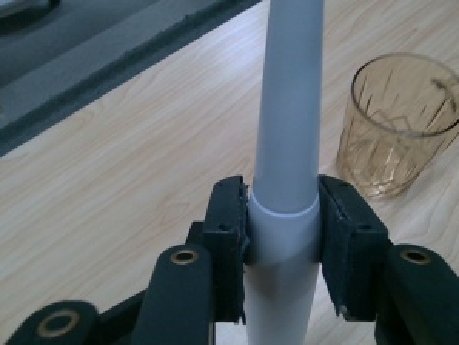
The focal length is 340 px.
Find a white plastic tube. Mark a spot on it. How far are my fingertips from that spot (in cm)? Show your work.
Where the fingertips would meet: at (275, 207), depth ≈ 11.4 cm
White plastic tube: at (284, 202), depth ≈ 8.7 cm
Forward = object depth − fingertip depth = 8.7 − 11.4 = -2.7 cm
Right of the fingertips ≈ 0.0 cm
Down from the fingertips ≈ -0.3 cm
Straight-line distance = √(forward² + right² + down²) = √((-2.7)² + 0.0² + (-0.3)²) = 2.7 cm
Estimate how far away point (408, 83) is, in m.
0.267
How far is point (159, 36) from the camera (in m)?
1.383
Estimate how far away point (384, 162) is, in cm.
24.6
